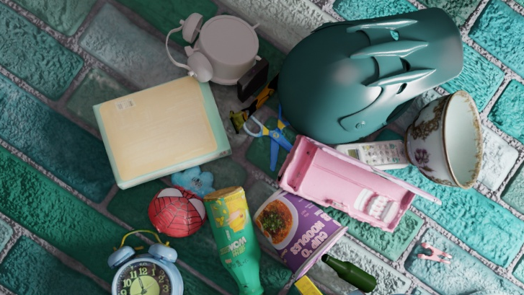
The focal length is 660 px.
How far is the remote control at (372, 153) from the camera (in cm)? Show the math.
Edges: (335, 148), (404, 143)
Physical span across the view: about 11.7 cm
Span in the image = sqrt((404 - 335)^2 + (148 - 143)^2) = 69 px
Depth = focal length * physical span / span in the image = 660 * 11.7 / 69 = 111.9 cm
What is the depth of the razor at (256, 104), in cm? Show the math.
Edges: (277, 74), (233, 127)
Physical span across the view: about 11.6 cm
Span in the image = sqrt((277 - 233)^2 + (127 - 74)^2) = 69 px
Depth = focal length * physical span / span in the image = 660 * 11.6 / 69 = 111.0 cm
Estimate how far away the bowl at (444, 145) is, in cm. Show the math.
Edges: (461, 89), (461, 188)
Physical span across the view: about 16.3 cm
Span in the image = 188 - 89 = 99 px
Depth = focal length * physical span / span in the image = 660 * 16.3 / 99 = 108.7 cm
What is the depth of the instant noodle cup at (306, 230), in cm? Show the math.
Edges: (261, 204), (319, 260)
Physical span across the view: about 13.1 cm
Span in the image = sqrt((319 - 261)^2 + (260 - 204)^2) = 81 px
Depth = focal length * physical span / span in the image = 660 * 13.1 / 81 = 106.7 cm
